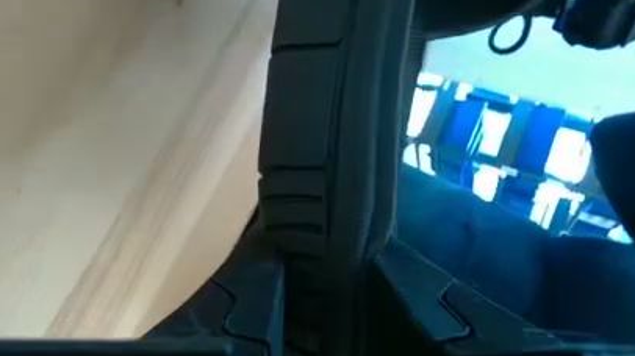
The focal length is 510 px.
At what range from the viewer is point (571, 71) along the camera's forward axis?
10.164 ft

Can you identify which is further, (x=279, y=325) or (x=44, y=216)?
(x=44, y=216)

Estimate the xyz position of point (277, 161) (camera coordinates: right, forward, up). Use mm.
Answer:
(-7, 87, 3)

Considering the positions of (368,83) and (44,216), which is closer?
(368,83)

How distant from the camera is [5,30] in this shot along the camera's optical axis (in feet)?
0.344

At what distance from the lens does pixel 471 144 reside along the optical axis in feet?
11.482

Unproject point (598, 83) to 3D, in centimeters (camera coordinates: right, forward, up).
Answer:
(158.1, 306.0, 54.5)

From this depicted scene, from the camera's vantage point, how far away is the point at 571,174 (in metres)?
3.265

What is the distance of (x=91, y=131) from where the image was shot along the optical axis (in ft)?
0.460

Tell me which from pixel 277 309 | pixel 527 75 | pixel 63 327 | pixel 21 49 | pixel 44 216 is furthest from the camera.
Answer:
pixel 527 75

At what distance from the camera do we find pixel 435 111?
356.4 centimetres

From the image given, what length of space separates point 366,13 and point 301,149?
0.081 feet

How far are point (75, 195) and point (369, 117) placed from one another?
10.2 cm

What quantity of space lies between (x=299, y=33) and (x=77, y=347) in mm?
64

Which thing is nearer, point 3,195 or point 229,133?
point 3,195

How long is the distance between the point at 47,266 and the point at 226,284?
0.326ft

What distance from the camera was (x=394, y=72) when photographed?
8.5 centimetres

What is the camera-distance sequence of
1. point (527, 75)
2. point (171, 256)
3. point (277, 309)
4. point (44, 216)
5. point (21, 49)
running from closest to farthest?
point (277, 309) → point (21, 49) → point (44, 216) → point (171, 256) → point (527, 75)

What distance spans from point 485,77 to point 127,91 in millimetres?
3431

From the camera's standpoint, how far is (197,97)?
18.4 cm

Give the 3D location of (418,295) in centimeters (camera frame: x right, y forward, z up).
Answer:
(1.3, 7.2, -1.6)

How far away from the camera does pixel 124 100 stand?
5.83 inches

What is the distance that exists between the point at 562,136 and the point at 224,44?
3.386 m
